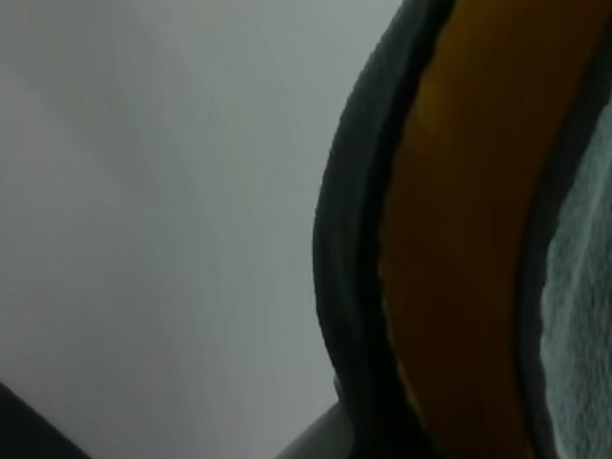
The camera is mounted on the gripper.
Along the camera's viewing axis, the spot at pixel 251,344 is 62 cm out.
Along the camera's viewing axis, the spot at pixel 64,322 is 62 cm out.
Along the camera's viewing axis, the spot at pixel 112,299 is 61 cm out.
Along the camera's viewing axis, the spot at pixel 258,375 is 62 cm out.
